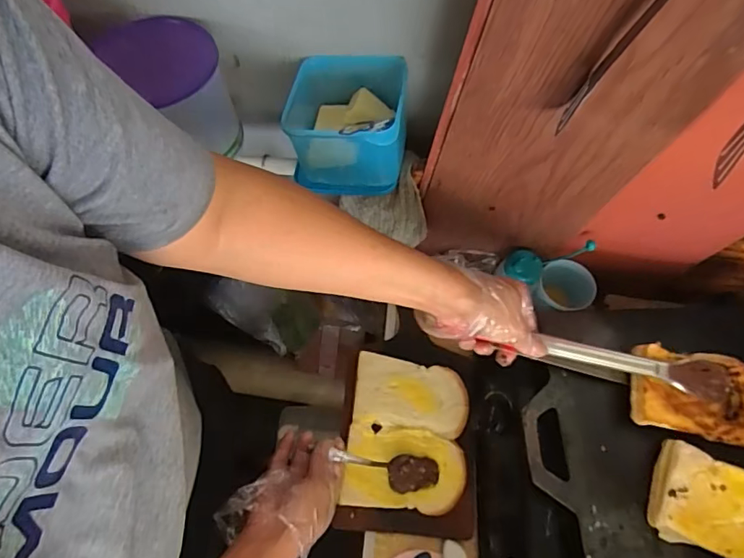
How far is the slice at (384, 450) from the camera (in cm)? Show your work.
Edge pixels: (344, 468), (466, 482)
Actual span: about 15.6 cm
Span in the image = sqrt((466 - 344)^2 + (482 - 468)^2) = 123 px
Focal length: about 500 px
Depth = focal length * actual span / span in the image = 500 * 15.6 / 123 = 63.4 cm
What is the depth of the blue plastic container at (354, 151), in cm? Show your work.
Edge pixels: (344, 55), (344, 195)
Actual span: about 16.2 cm
Span in the image = 195 - 55 = 140 px
Depth = focal length * actual span / span in the image = 500 * 16.2 / 140 = 57.9 cm
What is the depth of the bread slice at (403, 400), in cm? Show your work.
Edge pixels: (354, 386), (469, 405)
Actual span: about 15.6 cm
Span in the image = sqrt((469 - 354)^2 + (405 - 386)^2) = 117 px
Depth = focal length * actual span / span in the image = 500 * 15.6 / 117 = 66.7 cm
